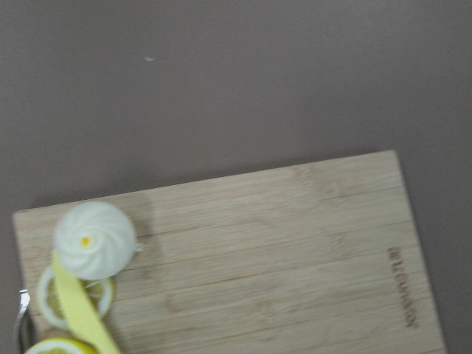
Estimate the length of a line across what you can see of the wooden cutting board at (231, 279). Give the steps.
Actual size ≈ 24.9 cm
Endpoints: (115, 297), (420, 251)
Size in pixels = √((420 - 115)² + (297 - 251)²) = 308 px
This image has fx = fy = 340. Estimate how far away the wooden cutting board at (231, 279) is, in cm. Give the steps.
Distance from the camera = focal length · actual size / size in pixels = 340 · 24.9 / 308 = 27.5 cm
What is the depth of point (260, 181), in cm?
28.5
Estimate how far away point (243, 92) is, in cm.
31.6
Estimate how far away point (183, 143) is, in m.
0.31
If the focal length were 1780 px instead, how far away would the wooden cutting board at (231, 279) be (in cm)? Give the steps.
Distance from the camera = focal length · actual size / size in pixels = 1780 · 24.9 / 308 = 143.9 cm
